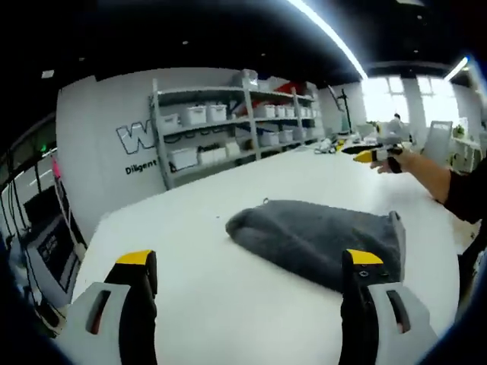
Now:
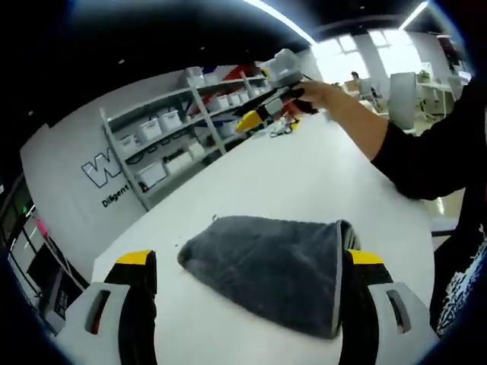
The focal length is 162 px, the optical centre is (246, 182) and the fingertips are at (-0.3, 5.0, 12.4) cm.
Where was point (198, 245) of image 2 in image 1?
[257, 215]
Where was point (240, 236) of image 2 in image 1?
[302, 215]
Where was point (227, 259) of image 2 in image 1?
[291, 231]
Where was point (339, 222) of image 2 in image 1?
[393, 213]
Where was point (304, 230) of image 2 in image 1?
[363, 218]
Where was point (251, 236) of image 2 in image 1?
[314, 217]
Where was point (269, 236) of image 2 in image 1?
[332, 219]
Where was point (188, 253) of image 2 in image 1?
[242, 221]
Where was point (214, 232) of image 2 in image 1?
[272, 208]
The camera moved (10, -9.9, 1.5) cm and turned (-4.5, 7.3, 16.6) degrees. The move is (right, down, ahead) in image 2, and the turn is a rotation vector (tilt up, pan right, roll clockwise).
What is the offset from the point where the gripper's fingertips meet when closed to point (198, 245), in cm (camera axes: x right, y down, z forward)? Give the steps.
Match in image 1: (257, 215)
Lens distortion: too large to triangulate
Depth by eye ≈ 32.3 cm
Right of the camera ≈ -10.5 cm
Down from the camera ≈ 13.9 cm
From the fingertips = (right, down, depth) − fingertips = (-10.5, 13.9, 32.3) − (-0.3, 5.0, 12.4) = (-10.2, 8.9, 19.9) cm
Between the fingers? no
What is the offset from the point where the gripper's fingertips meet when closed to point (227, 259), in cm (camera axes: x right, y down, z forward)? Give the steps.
Match in image 1: (291, 231)
Lens distortion: too large to triangulate
Depth by eye ≈ 27.8 cm
Right of the camera ≈ -3.4 cm
Down from the camera ≈ 14.6 cm
From the fingertips = (right, down, depth) − fingertips = (-3.4, 14.6, 27.8) − (-0.3, 5.0, 12.4) = (-3.1, 9.6, 15.4) cm
Between the fingers? no
